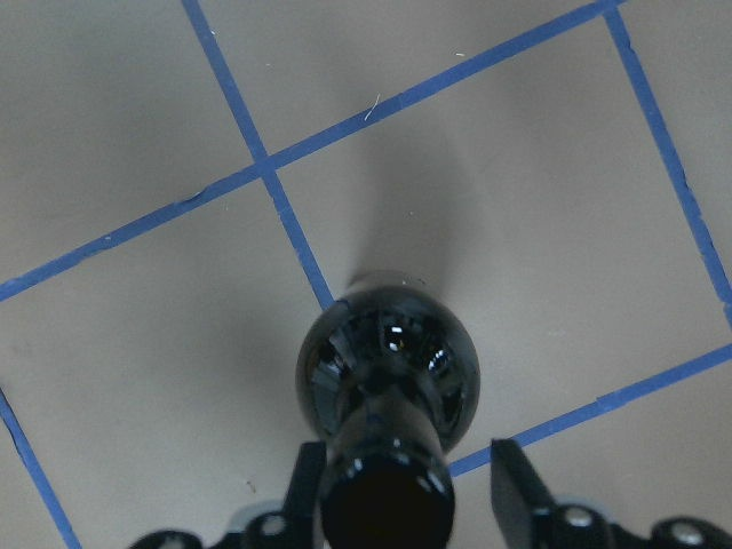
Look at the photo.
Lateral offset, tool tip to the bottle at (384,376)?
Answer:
0.7cm to the left
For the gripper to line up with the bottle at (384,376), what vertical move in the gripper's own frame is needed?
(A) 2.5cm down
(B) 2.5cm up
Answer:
(B) 2.5cm up
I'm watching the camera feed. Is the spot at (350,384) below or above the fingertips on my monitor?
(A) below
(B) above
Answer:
(B) above
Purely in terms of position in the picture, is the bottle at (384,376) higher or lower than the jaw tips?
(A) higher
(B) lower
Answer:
(A) higher
